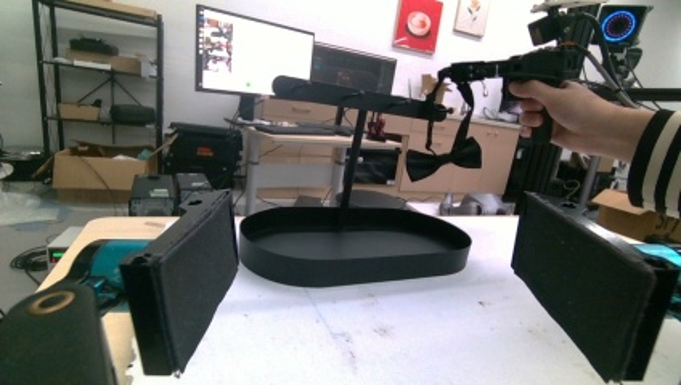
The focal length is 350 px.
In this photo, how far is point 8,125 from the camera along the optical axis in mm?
2601

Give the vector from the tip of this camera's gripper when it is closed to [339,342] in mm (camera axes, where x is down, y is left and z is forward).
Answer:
(109, 11, 156)

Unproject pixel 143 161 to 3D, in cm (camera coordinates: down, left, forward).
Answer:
(-21.1, 132.2, 232.7)

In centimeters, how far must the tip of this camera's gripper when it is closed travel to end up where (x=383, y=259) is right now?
26.0

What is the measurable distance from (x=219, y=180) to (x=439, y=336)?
2.752 metres

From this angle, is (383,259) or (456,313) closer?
(456,313)

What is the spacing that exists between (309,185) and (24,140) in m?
2.238

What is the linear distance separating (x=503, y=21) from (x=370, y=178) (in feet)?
7.458

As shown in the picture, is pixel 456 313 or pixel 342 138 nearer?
pixel 456 313

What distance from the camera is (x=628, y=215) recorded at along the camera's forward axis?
6.600 ft

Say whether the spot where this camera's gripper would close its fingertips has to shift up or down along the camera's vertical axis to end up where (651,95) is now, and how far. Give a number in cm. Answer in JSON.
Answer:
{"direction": "up", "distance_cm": 35.4}

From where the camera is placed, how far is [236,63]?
1697 millimetres

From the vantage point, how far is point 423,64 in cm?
355.0

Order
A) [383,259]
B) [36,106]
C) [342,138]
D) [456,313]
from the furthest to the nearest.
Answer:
[36,106]
[342,138]
[383,259]
[456,313]

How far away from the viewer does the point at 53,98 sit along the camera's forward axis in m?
2.739

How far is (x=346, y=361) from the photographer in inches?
9.86

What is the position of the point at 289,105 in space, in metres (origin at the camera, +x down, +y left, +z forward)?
(-0.694, 0.404, 2.762)

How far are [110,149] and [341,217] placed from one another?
2.686 m

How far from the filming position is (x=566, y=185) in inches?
141.61

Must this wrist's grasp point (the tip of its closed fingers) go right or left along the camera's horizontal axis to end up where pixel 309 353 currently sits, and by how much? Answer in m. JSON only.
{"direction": "left", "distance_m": 0.033}

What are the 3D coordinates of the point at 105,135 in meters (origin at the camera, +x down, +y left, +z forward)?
(-0.478, 1.967, 2.889)

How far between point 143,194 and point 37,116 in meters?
2.007

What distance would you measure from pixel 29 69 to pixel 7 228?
1.450m

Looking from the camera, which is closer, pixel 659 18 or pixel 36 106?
pixel 36 106

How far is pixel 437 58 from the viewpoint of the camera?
357.4 centimetres

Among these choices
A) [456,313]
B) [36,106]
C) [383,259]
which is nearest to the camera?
[456,313]

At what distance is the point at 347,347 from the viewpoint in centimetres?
26.5
